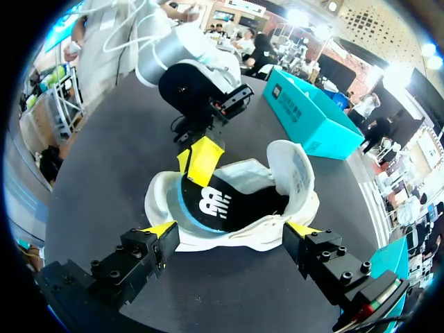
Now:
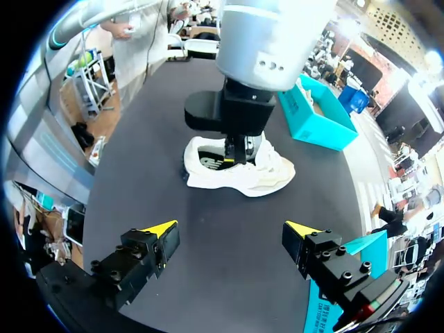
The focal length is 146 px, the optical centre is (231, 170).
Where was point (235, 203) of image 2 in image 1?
[244, 265]
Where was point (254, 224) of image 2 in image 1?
[275, 284]
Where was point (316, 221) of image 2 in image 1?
hidden
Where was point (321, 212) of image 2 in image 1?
[343, 239]
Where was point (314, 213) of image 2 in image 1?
hidden
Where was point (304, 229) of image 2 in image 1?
on the gripper
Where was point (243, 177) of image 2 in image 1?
[260, 236]
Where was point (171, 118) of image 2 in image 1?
[133, 138]
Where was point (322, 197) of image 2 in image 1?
[341, 221]
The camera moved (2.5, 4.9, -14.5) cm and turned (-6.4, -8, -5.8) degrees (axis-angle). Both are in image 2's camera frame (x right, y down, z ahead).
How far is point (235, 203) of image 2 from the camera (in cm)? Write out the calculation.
Match in image 1: (244, 265)
Lens distortion: too large to triangulate
Depth ≈ 35.4 cm
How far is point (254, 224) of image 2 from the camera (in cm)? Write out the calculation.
Match in image 1: (275, 284)
Lens distortion: too large to triangulate
Depth ≈ 33.9 cm
